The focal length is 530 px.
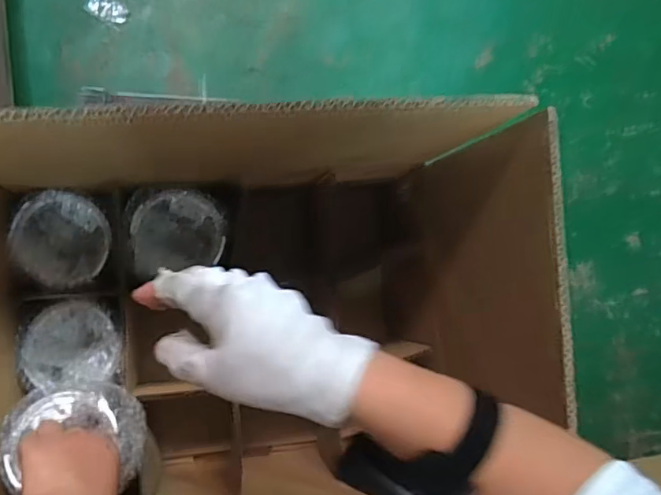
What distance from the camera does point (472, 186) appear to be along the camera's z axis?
52.8cm

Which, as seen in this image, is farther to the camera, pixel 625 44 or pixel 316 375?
pixel 625 44

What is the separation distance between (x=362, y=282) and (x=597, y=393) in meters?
1.035

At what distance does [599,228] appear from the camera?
165.8cm

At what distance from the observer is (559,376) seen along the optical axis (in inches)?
16.92

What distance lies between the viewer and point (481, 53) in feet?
4.799

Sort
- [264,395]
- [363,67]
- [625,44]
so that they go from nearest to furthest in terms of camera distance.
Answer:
1. [264,395]
2. [363,67]
3. [625,44]

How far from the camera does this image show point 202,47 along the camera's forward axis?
1.226m

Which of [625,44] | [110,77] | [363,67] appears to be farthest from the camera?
[625,44]

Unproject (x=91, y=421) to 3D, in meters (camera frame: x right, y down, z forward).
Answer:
(-0.225, 0.164, 0.456)

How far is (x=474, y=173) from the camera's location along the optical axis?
1.716 feet

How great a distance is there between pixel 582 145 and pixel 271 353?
4.169 ft

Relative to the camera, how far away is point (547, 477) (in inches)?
12.46

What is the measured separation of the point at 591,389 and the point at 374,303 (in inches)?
39.91

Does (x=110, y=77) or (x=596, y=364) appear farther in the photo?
(x=596, y=364)

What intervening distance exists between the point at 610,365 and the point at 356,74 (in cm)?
94.8

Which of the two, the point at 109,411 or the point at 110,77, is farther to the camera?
the point at 110,77

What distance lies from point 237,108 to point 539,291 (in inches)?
10.69

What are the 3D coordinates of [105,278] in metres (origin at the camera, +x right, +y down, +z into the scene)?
(-0.233, 0.034, 0.515)

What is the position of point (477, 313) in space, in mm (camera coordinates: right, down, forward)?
(135, 67, 530)

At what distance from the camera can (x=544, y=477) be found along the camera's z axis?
0.318 metres

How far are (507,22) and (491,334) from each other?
1172mm

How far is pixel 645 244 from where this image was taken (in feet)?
5.081
